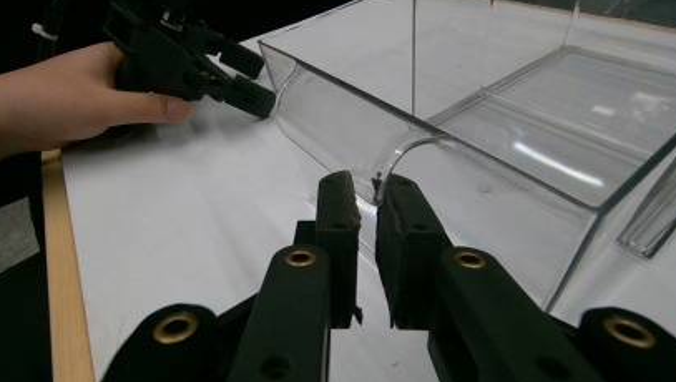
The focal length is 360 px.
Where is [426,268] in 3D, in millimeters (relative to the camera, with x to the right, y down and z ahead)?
(19, 17, 80)

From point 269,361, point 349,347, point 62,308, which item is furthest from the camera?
point 62,308

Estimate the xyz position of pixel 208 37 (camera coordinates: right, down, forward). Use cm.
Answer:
(-11.9, -14.2, 33.0)

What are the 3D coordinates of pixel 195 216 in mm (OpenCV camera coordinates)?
(-92, 17, 231)

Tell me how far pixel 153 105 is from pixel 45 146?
0.097 meters

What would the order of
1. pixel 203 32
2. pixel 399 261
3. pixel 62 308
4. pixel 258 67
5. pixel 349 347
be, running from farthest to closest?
pixel 258 67 → pixel 203 32 → pixel 62 308 → pixel 349 347 → pixel 399 261

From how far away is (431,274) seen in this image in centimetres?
8.0

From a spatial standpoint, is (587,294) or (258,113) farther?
(258,113)

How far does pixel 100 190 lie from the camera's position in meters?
0.264

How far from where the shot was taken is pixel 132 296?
0.629 ft

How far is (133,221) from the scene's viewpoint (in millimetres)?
235

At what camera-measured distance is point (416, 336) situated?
15.8cm

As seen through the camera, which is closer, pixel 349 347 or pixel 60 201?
pixel 349 347

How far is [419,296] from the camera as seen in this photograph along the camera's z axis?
8.2 cm

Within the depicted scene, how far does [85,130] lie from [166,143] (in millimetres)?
57

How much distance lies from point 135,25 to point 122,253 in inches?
6.10

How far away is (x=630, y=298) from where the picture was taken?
0.523 ft

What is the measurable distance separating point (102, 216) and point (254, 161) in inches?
4.29

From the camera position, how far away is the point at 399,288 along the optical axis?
0.269 ft

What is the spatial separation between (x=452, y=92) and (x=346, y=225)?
0.211m

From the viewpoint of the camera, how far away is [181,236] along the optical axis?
0.219 meters

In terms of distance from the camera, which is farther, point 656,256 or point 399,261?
point 656,256

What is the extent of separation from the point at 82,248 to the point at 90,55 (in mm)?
150
